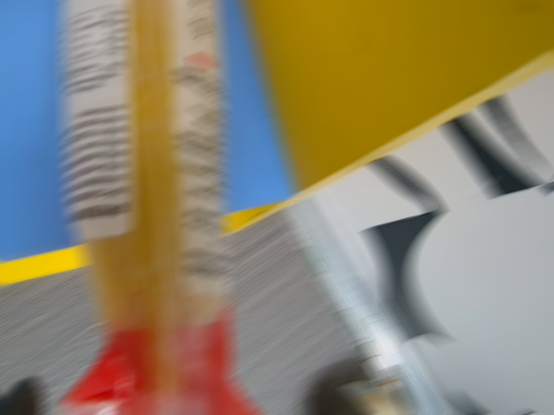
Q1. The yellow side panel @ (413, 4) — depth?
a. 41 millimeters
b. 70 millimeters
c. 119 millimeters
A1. c.

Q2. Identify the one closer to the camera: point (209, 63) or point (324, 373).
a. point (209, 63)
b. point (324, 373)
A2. a.

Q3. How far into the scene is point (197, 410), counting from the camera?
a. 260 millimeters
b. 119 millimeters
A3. b.

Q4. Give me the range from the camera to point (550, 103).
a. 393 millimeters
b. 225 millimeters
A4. b.

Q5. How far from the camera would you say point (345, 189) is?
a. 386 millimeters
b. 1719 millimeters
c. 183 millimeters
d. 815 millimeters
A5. a.

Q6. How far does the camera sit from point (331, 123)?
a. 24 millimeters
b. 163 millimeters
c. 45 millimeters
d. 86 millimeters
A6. b.

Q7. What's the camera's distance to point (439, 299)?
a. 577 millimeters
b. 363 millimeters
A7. b.

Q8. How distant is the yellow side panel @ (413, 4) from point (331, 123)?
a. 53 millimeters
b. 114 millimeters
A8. a.

